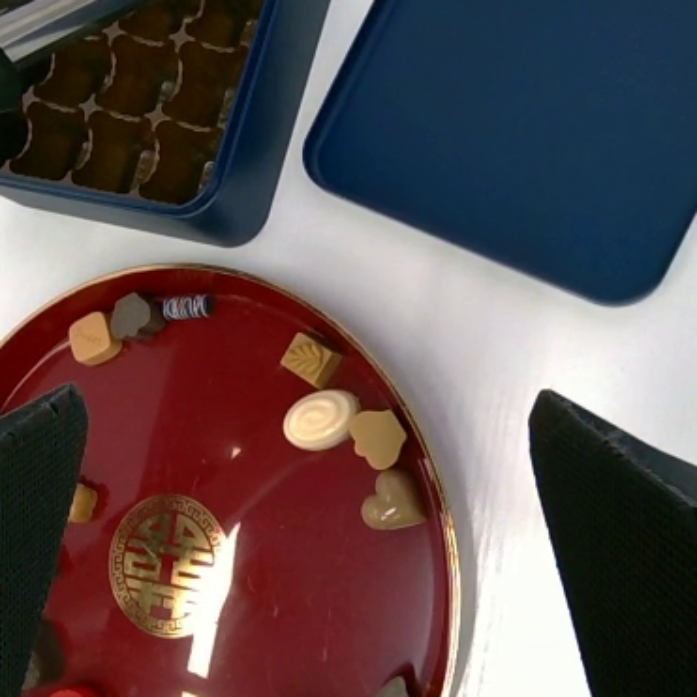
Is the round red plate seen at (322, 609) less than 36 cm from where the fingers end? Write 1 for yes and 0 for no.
1
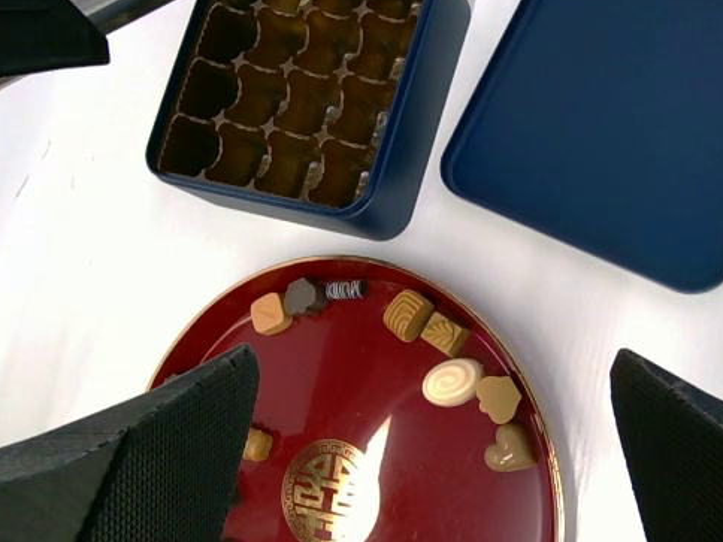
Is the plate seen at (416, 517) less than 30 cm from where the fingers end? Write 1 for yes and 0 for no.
1
